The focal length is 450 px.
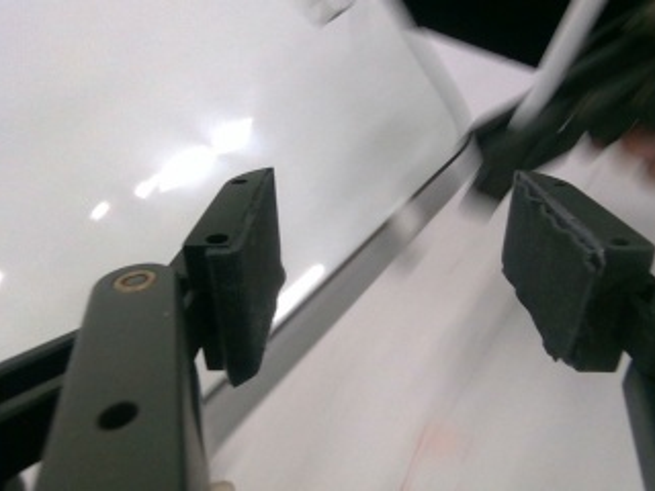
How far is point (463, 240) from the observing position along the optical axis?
30.5 centimetres

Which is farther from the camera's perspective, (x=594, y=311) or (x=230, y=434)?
(x=230, y=434)

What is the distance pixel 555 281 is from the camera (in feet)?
0.280

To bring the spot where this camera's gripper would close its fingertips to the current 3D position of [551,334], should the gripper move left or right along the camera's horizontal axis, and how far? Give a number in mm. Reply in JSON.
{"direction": "right", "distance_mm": 31}

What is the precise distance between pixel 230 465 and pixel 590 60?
9.86 inches

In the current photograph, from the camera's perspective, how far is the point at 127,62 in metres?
0.215

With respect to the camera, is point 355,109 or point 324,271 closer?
point 324,271

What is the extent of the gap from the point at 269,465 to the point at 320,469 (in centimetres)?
2.4

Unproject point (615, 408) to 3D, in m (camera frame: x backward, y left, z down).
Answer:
(-0.224, -0.154, 0.087)

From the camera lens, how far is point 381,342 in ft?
0.826

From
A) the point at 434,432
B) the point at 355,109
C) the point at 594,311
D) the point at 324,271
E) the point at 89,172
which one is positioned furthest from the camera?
the point at 355,109

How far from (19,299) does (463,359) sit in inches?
8.18

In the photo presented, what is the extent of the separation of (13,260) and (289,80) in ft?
0.529

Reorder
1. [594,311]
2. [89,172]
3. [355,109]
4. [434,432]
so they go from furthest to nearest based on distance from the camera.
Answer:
1. [355,109]
2. [434,432]
3. [89,172]
4. [594,311]

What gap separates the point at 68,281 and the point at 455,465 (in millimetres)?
188

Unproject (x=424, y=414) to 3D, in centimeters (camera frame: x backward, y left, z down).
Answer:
(-22.4, -5.0, 8.7)

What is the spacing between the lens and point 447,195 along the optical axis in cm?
33.7

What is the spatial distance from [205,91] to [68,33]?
0.060 meters

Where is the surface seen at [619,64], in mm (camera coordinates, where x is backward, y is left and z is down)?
(-187, -130, -81)

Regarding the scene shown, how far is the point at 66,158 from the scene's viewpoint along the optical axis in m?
0.193

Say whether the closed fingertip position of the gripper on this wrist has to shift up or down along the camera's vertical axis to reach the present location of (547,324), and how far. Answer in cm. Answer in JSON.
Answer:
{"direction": "down", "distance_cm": 2.1}

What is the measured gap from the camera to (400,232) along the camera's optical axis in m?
0.275

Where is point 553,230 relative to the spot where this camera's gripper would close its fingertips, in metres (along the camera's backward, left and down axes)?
(0.021, -0.031, 0.001)

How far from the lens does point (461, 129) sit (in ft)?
1.088

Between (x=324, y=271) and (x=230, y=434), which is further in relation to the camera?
(x=324, y=271)

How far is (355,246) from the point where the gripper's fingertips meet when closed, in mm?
150

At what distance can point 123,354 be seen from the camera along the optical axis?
2.40 inches
